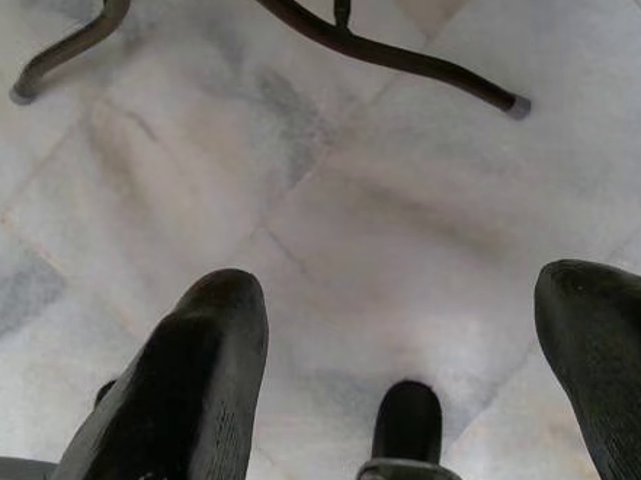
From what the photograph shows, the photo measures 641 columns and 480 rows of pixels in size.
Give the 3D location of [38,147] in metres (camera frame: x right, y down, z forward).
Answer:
(-0.355, -0.116, 0.753)

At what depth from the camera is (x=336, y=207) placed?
676mm

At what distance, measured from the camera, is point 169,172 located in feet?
2.352

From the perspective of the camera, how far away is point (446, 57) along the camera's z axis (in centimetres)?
69.3

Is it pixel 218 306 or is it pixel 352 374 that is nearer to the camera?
pixel 218 306

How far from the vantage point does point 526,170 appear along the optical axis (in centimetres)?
65.6

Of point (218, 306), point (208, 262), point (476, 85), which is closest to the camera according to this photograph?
point (218, 306)

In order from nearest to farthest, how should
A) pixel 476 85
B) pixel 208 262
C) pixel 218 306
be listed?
pixel 218 306, pixel 476 85, pixel 208 262

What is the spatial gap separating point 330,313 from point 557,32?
42.3cm

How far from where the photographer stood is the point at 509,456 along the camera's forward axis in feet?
1.995

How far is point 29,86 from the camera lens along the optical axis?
2.377 feet

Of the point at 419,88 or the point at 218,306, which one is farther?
the point at 419,88

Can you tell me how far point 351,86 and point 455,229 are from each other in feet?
0.692

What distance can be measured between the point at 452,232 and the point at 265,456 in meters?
0.321

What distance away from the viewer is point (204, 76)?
73.4 cm

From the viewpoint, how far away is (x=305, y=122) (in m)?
0.701

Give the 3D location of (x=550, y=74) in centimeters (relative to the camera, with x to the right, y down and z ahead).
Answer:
(26.8, -19.2, 67.3)

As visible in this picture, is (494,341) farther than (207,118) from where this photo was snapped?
No

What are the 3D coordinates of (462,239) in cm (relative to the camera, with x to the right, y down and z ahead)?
(16.0, 0.0, 65.1)

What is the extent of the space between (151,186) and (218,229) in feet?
0.333

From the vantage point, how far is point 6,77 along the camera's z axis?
78.5 cm

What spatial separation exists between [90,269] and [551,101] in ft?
1.890

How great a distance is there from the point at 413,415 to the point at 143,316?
0.327 meters
